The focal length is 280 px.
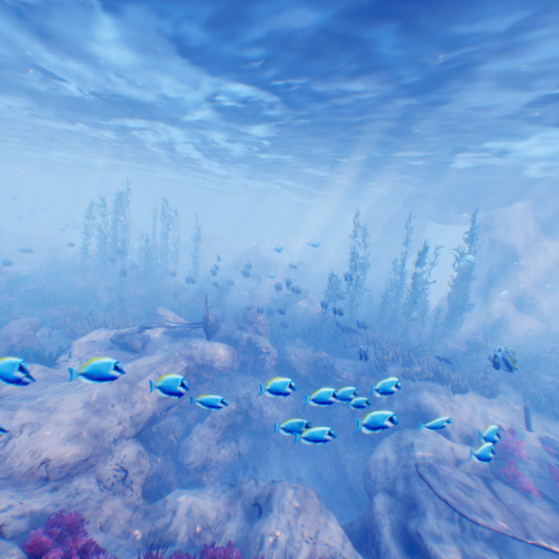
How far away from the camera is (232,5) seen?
834cm

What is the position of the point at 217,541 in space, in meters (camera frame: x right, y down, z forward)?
(-1.45, 6.18, 6.60)

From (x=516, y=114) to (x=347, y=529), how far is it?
1765 centimetres

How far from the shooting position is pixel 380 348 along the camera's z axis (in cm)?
1492

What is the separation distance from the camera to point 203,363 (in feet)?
39.8

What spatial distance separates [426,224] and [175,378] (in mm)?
38808

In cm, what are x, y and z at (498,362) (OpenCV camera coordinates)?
(621, 237, 793)

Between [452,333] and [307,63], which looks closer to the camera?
[307,63]

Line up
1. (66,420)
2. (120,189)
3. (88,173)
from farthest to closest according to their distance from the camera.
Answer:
1. (120,189)
2. (88,173)
3. (66,420)

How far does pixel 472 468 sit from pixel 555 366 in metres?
11.4

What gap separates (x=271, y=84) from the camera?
40.9 ft

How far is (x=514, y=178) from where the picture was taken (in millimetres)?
22484

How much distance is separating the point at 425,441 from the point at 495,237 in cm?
1802

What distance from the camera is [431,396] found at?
11062 mm

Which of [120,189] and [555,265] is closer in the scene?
[555,265]

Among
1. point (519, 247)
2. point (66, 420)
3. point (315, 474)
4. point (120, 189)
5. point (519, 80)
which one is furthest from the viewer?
point (120, 189)

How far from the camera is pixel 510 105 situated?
12.0 meters

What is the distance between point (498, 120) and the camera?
527 inches

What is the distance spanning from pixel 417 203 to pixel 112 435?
111ft

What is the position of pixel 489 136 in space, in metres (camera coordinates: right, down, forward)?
(11.50, -7.82, 15.30)

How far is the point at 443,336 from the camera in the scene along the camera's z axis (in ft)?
52.6

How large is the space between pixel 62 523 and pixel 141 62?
15.4 m

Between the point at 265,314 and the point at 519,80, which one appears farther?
the point at 265,314
